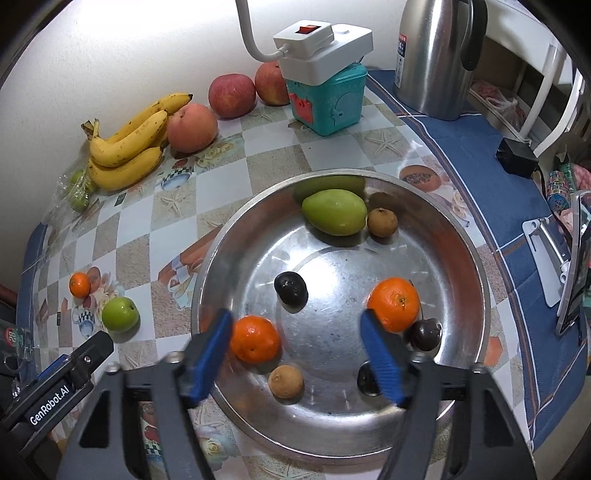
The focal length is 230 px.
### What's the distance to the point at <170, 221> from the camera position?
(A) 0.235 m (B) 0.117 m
A

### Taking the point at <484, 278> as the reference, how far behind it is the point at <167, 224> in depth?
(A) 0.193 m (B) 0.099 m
B

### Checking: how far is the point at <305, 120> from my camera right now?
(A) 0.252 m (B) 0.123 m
A

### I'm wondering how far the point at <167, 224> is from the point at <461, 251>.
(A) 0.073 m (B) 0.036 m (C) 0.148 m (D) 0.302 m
D

